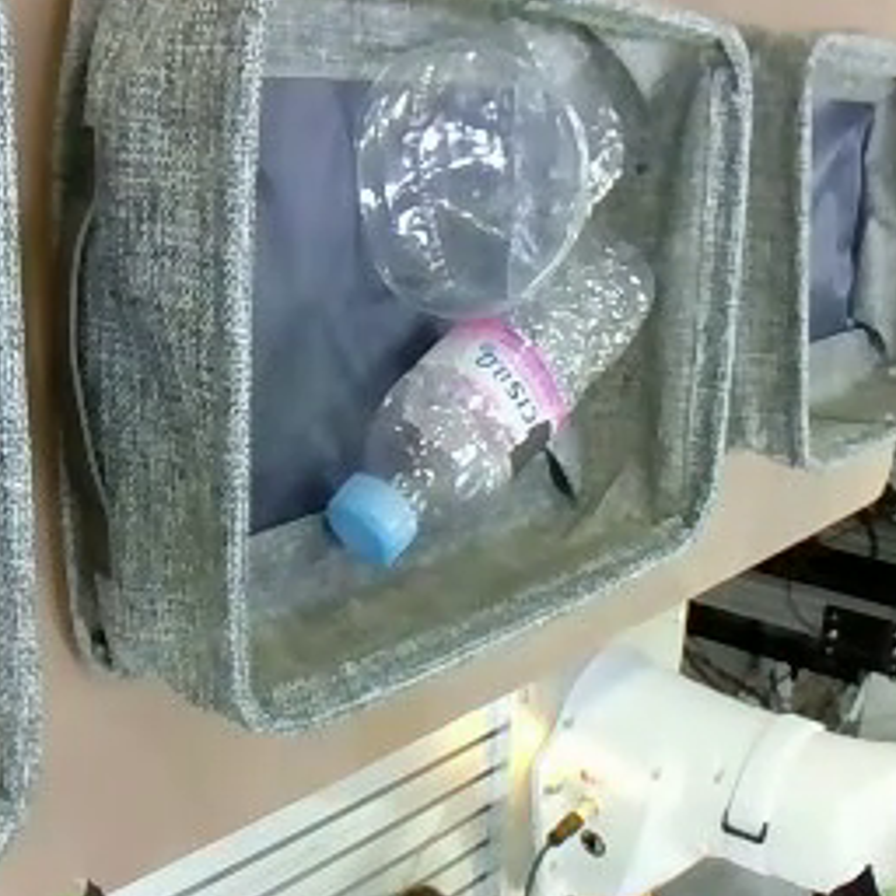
Query: Would a 1.2 in slot accommodate the bottle at (484,397) widthwise?
Result: no
Query: So how far away from us is the bottle at (484,397) in this picture? No need to be exact.
Result: 18 in
